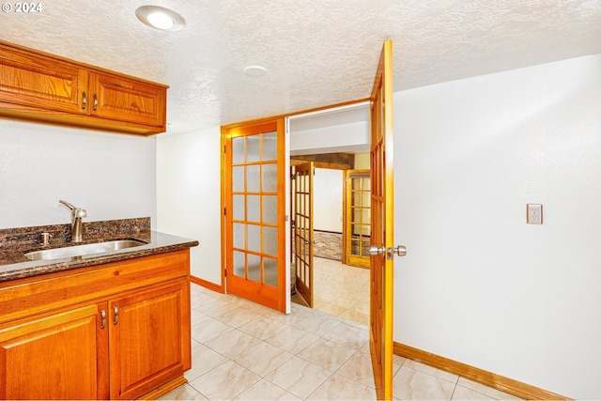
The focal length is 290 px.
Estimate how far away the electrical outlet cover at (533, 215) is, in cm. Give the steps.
Opposite edges: (534, 203), (534, 224)
Actual span ≈ 13.3 cm
Span in pixels = 224 − 203 = 21 px
Depth = focal length × actual span / span in pixels = 290 × 13.3 / 21 = 183.7 cm
